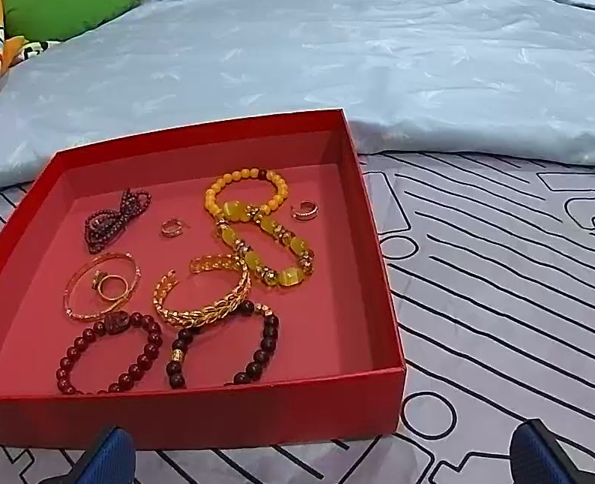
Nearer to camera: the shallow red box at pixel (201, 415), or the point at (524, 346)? The shallow red box at pixel (201, 415)
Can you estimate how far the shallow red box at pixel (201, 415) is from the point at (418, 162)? Approx. 26.8 cm
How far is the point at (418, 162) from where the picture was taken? Approx. 36.1 cm
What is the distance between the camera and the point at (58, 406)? Approx. 16.7 cm
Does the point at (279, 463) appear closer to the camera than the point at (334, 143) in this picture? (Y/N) Y
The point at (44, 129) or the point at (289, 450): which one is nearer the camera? The point at (289, 450)
